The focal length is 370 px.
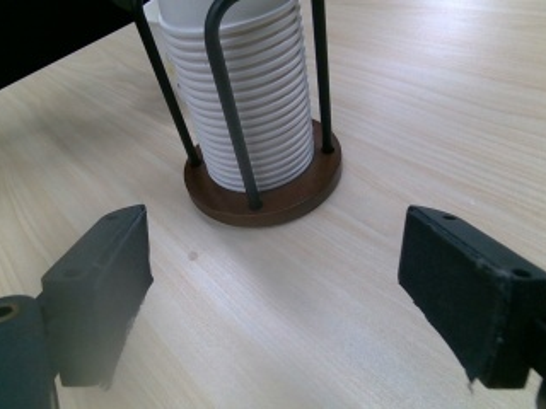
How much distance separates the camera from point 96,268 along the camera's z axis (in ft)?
0.218

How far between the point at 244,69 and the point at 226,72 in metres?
0.019

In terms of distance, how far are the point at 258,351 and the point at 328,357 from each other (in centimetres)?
3.2

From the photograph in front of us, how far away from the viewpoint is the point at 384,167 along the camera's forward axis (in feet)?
0.802

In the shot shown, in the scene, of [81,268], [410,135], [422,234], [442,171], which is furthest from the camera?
[410,135]

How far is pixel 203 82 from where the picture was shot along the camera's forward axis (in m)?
0.181

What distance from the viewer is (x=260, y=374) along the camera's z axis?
16.7 centimetres

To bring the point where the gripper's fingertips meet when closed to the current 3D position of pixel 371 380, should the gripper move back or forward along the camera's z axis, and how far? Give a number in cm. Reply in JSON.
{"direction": "forward", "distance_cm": 4.7}

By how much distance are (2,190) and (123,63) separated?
21.0cm

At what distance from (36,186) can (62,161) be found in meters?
0.032

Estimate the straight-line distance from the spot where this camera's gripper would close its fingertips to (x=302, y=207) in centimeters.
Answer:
11.0

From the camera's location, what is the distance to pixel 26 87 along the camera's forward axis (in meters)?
0.426

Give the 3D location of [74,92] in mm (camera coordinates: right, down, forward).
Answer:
(-222, -125, 394)

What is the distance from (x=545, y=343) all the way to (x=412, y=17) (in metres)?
0.389

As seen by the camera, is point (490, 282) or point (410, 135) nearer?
point (490, 282)

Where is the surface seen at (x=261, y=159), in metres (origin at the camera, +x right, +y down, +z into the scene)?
(-0.007, -0.026, 0.211)

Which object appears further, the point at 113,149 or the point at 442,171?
the point at 113,149

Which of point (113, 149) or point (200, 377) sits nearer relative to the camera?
point (200, 377)

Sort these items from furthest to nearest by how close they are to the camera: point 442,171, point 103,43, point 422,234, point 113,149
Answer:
1. point 103,43
2. point 113,149
3. point 442,171
4. point 422,234

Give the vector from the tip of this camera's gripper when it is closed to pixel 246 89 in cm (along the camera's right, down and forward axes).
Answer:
(-1.2, -6.3, 6.9)

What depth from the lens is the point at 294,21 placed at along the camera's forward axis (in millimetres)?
178

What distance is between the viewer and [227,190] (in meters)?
0.233

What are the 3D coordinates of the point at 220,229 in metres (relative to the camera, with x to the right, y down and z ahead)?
(-0.033, 0.015, 0.228)

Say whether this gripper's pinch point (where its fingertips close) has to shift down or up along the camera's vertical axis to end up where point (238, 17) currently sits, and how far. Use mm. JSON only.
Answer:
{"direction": "up", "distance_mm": 88}

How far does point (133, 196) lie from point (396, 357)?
0.195m

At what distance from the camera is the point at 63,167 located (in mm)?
298

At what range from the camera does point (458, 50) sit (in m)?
0.328
